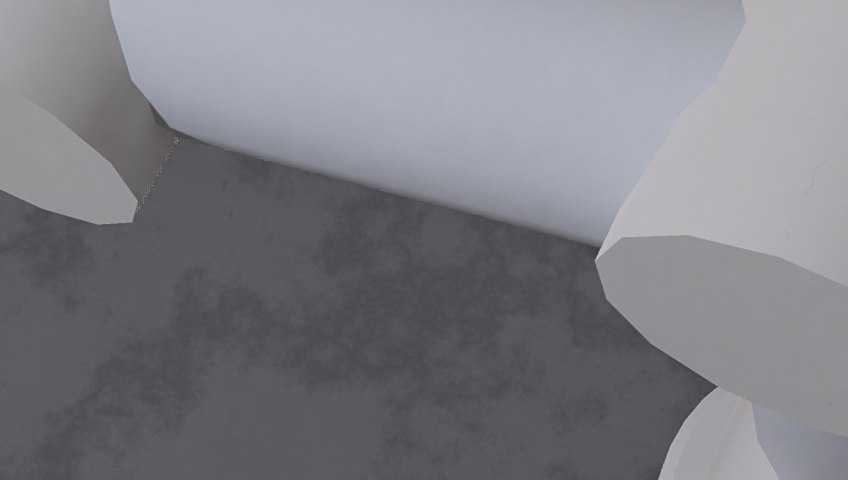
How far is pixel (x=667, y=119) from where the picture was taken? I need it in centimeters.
42.6 centimeters
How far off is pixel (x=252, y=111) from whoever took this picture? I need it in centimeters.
47.0 centimeters
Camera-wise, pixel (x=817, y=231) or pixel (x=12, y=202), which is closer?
pixel (x=817, y=231)
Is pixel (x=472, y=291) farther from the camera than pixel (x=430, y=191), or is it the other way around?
pixel (x=472, y=291)
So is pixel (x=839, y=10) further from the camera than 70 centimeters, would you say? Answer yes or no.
no
